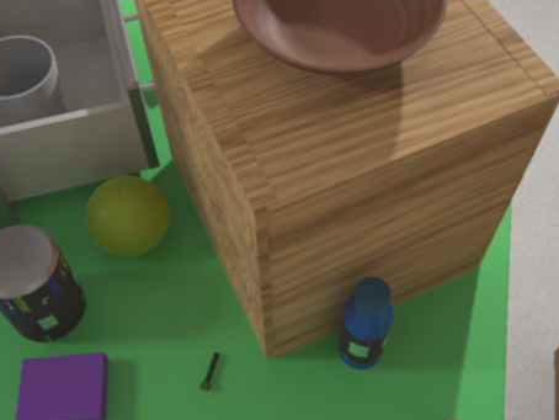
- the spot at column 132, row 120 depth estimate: 27.9 in
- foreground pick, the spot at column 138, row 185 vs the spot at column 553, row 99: the spot at column 553, row 99
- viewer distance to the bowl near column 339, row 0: 21.5 in
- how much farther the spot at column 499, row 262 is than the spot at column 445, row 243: 4.0 in
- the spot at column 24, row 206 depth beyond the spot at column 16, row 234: 5.8 in
